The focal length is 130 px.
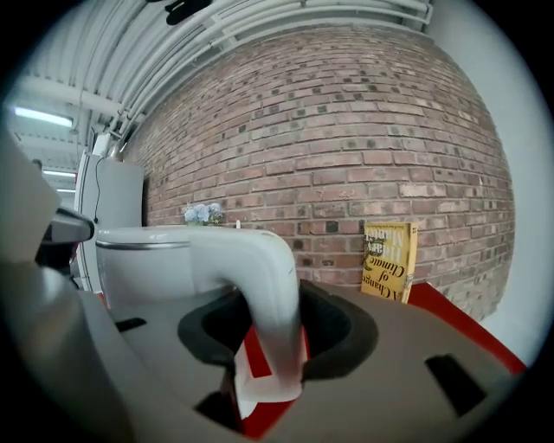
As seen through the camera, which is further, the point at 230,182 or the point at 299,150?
the point at 230,182

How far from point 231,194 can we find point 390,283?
2.101 ft

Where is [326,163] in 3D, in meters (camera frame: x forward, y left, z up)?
(0.421, -0.175, 0.199)

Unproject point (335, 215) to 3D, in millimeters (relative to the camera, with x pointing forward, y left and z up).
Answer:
(416, -197, 16)

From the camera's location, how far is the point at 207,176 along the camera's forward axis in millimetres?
597

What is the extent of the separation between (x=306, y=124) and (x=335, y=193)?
11.68 inches

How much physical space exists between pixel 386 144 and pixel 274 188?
0.45m

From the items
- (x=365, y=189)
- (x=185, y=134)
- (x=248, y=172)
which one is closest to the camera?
(x=365, y=189)

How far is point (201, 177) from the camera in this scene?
0.61 m

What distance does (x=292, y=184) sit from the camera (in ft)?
1.52

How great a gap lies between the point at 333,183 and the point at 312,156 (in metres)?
0.13

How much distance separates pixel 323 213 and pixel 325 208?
16 millimetres

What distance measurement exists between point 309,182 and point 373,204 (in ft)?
0.76

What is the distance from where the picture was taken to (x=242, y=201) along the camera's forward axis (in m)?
0.53

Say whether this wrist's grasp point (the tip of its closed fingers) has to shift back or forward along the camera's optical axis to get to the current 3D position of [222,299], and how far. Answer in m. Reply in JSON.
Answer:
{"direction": "back", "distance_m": 0.039}

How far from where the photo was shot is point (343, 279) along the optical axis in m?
0.41

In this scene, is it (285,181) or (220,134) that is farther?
(220,134)

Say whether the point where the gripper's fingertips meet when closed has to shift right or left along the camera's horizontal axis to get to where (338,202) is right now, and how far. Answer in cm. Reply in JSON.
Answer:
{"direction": "right", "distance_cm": 21.3}

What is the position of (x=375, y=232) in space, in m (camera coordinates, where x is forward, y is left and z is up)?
(0.328, -0.287, -0.037)

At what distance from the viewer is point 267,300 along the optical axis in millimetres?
74

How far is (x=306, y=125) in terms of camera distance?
0.44 metres

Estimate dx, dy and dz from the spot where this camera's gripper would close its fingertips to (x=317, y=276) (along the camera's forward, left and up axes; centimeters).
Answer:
(32.9, -15.2, -15.1)

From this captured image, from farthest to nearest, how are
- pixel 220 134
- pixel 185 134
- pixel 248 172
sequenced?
1. pixel 185 134
2. pixel 220 134
3. pixel 248 172

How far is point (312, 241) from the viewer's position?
17.43 inches

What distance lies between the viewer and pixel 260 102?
0.50 metres

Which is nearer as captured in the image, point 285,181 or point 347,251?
point 347,251

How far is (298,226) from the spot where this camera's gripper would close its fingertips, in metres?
0.36
